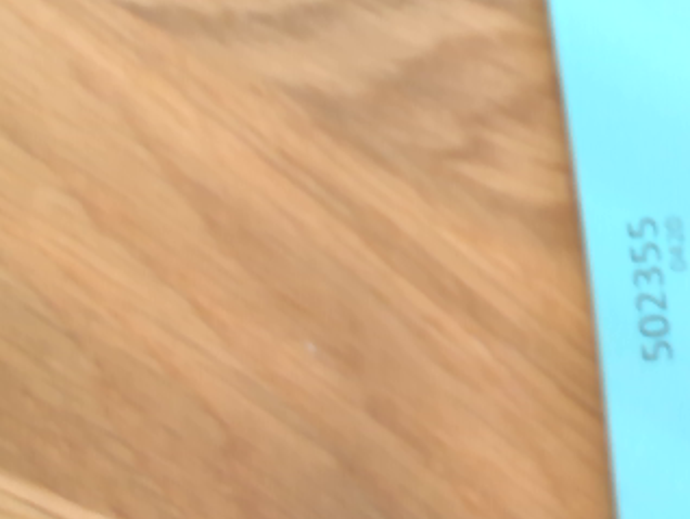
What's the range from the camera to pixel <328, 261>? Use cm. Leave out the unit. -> 14.0
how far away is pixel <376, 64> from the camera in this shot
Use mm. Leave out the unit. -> 139
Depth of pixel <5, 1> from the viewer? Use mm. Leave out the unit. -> 139
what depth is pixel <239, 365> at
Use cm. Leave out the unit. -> 14.1
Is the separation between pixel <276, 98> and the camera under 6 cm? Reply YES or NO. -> NO
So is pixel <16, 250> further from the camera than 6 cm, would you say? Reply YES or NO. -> YES
